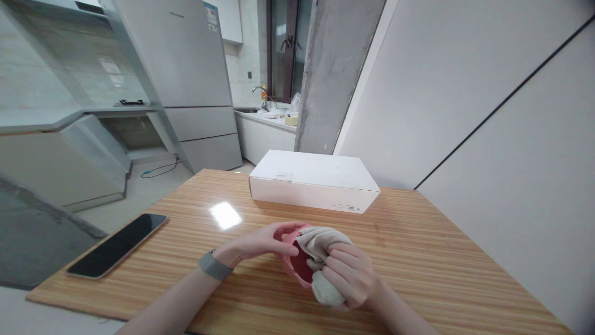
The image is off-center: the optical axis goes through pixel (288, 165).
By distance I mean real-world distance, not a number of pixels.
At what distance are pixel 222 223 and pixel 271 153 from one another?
338mm

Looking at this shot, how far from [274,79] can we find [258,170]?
78.96 inches

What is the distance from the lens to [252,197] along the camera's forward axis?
0.457 metres

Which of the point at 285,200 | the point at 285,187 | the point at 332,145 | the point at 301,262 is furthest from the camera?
the point at 332,145

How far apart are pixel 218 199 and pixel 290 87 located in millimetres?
1793

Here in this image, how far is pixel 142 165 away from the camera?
6.460ft

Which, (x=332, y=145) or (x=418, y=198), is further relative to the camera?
(x=332, y=145)

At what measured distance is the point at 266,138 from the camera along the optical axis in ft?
4.469

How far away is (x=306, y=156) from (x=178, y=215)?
0.467 m

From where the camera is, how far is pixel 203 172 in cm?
58.9

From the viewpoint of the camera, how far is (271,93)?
1935 millimetres

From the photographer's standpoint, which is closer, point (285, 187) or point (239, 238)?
point (239, 238)

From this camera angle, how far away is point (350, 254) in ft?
0.701

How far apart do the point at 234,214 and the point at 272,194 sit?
12.8cm

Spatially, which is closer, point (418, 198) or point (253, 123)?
point (418, 198)

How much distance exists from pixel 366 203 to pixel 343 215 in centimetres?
8.1

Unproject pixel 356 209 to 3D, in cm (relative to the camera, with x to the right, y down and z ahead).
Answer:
(20.0, 17.3, 42.6)

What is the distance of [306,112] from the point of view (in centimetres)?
73.0

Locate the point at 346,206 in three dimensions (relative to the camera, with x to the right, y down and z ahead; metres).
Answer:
(0.169, 0.158, 0.422)

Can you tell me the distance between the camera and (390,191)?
547 millimetres

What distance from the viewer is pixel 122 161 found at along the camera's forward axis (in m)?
1.643

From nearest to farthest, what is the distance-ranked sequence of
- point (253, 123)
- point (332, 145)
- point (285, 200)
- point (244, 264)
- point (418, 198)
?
point (244, 264), point (285, 200), point (418, 198), point (332, 145), point (253, 123)

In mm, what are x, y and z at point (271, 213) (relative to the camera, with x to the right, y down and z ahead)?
(-46, 183, 418)
